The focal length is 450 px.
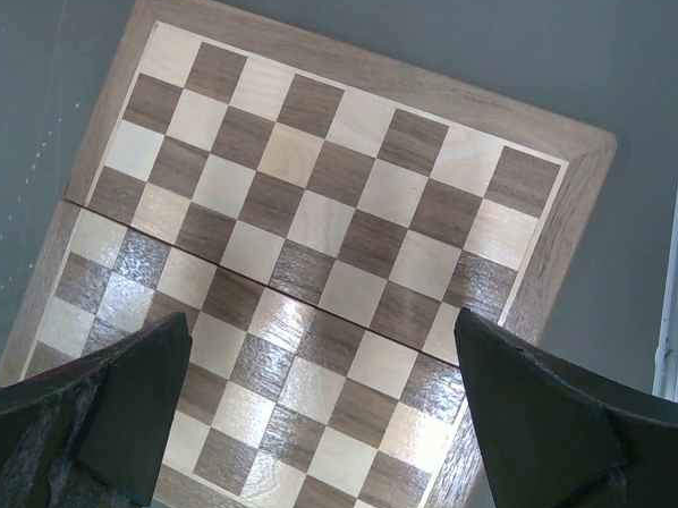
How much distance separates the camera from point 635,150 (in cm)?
24.8

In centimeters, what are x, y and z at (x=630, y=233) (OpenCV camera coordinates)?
(16.3, -1.2, 24.7)

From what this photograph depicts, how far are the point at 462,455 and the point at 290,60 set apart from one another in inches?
9.34

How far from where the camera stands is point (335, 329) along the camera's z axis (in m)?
0.24

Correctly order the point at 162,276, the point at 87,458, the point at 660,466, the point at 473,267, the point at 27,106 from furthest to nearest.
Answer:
the point at 27,106
the point at 162,276
the point at 473,267
the point at 87,458
the point at 660,466

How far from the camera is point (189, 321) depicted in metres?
0.26

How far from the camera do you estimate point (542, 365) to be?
0.10 m

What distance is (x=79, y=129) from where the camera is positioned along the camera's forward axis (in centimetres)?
29.9

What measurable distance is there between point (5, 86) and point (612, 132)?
1.298 ft

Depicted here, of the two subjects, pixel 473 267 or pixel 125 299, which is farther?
pixel 125 299

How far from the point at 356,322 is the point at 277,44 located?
165 mm

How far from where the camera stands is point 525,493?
0.10 metres

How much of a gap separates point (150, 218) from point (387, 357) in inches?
6.28

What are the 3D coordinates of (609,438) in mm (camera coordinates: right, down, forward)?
(42, 29, 69)

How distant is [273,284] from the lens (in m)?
0.25

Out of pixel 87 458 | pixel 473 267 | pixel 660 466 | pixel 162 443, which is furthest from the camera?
pixel 473 267

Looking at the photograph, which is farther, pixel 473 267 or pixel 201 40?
pixel 201 40

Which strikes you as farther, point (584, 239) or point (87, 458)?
point (584, 239)

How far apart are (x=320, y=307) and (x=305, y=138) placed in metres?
0.10

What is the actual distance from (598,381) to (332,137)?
192 mm

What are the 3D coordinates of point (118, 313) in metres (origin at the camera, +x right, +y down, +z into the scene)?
(-0.132, 0.036, 0.262)

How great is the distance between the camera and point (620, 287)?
0.25m

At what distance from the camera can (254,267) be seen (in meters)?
0.25
